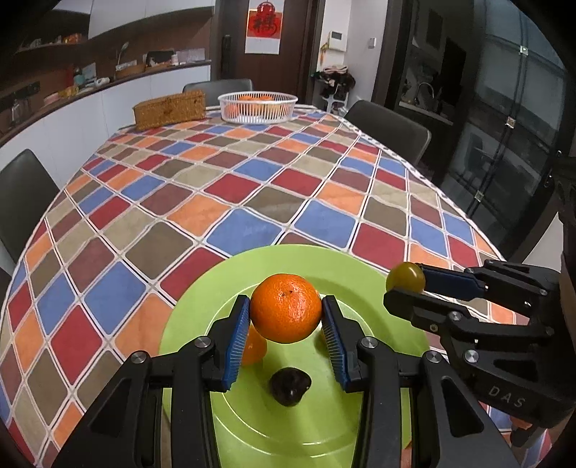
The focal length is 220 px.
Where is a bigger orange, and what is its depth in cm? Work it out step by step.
Location: (284, 302)
Opposite edges: (250, 308), (321, 308)
Size in pixels = 321 - 250 = 71 px
Physical size ≈ 3.6 cm
Depth = focal length * physical size / size in pixels = 220 * 3.6 / 71 = 11.2 cm
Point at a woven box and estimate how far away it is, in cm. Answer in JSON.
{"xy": [179, 108], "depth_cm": 56.2}
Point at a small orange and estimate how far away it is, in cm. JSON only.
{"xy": [256, 346], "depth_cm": 13.9}
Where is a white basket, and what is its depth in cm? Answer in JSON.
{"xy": [237, 111], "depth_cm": 56.3}
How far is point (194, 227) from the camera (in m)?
0.26
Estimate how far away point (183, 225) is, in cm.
25.5
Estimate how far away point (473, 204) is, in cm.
94.0
